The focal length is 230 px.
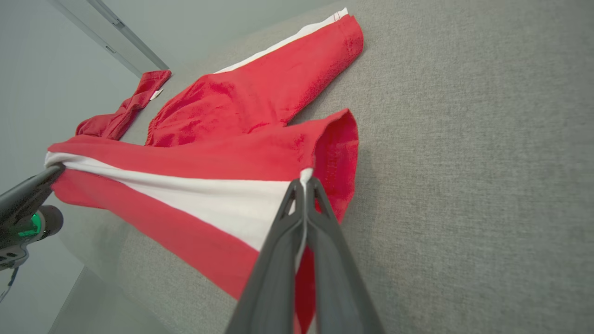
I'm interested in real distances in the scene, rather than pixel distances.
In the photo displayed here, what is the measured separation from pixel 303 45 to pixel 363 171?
175 mm

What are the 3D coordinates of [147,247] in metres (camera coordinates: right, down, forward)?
(-0.169, 0.091, 0.254)

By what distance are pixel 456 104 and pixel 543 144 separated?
0.052m

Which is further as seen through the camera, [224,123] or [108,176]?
[224,123]

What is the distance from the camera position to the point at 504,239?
11.0 cm

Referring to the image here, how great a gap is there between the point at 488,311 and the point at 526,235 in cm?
4.1

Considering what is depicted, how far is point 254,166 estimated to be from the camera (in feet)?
0.464

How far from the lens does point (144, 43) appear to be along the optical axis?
963 millimetres

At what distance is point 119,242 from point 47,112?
2.690 feet

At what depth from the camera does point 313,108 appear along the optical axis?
0.215 m

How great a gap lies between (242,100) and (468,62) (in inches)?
8.13

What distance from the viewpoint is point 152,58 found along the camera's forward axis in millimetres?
1004

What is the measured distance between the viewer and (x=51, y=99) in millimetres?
751

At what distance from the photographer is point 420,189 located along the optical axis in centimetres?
13.8

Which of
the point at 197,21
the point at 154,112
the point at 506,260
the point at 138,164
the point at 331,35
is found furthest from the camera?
the point at 197,21

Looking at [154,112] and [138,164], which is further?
[154,112]

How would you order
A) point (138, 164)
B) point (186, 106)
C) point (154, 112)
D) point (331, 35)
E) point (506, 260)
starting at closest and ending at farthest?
point (506, 260), point (138, 164), point (331, 35), point (186, 106), point (154, 112)

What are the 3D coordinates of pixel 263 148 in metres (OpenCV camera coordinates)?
(-0.021, -0.011, 0.141)

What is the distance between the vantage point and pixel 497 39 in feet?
0.536

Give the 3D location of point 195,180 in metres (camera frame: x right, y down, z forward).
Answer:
(-0.069, 0.009, 0.154)

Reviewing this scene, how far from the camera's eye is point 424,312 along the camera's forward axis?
0.374 ft

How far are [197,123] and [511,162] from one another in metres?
0.284
